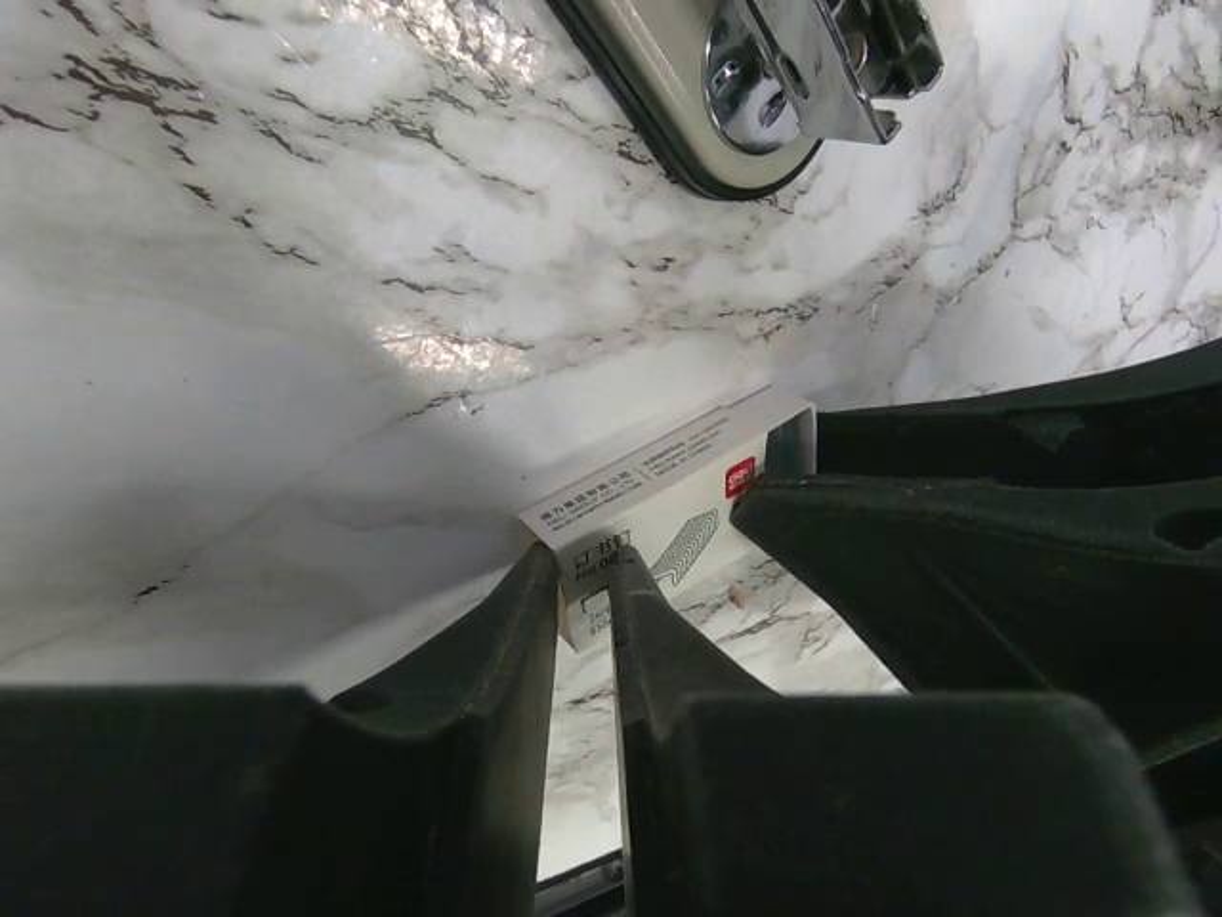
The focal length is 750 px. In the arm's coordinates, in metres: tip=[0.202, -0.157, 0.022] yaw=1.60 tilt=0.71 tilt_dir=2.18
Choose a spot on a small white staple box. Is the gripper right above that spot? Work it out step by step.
Small white staple box: pixel (663, 501)
Going straight down, the gripper lands at: (584, 562)
Offset right in the picture ≈ 0.017 m
Offset up in the picture ≈ 0.009 m
Picture right, in the arm's axes = (cos(yaw), sin(yaw)) = (cos(1.60), sin(1.60)) = (-0.029, 1.000)
Picture up, in the arm's axes = (-sin(yaw), cos(yaw)) = (-1.000, -0.029)
Move = offset right × picture right + offset up × picture up = 0.017 × (-0.029, 1.000) + 0.009 × (-1.000, -0.029) = (-0.009, 0.017) m
New position = tip + move = (0.202, -0.157) + (-0.009, 0.017) = (0.193, -0.140) m
Distance to move = √((-0.009)² + 0.017²) = 0.019 m
Lined up (within 0.02 m)? 0.019 < 0.02, so yes
